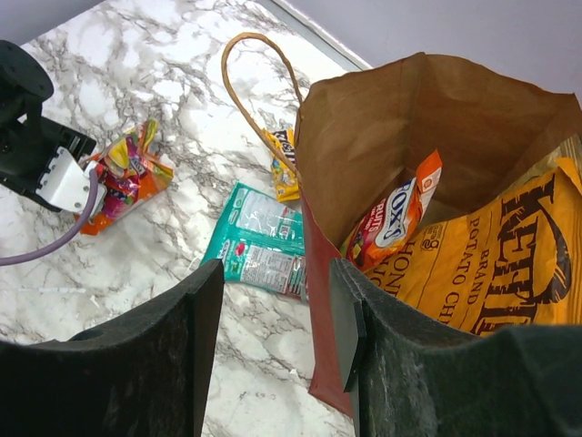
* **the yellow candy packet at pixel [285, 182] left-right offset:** right 0.2 cm
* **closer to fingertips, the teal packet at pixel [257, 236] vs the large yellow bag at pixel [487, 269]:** the large yellow bag
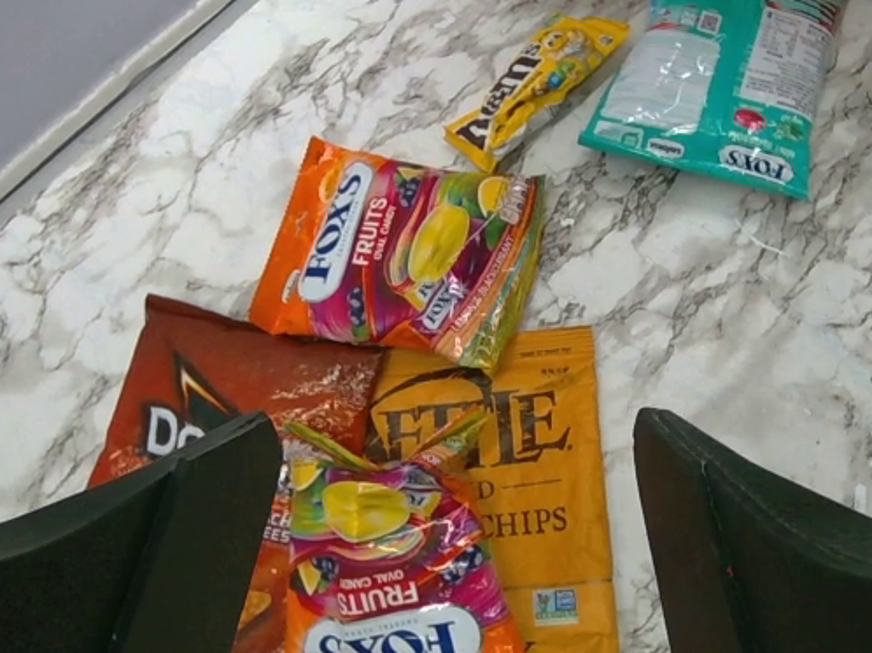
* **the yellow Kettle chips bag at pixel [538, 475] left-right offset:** right 3.7 cm
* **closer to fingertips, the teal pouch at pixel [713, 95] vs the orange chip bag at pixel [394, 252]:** the orange chip bag
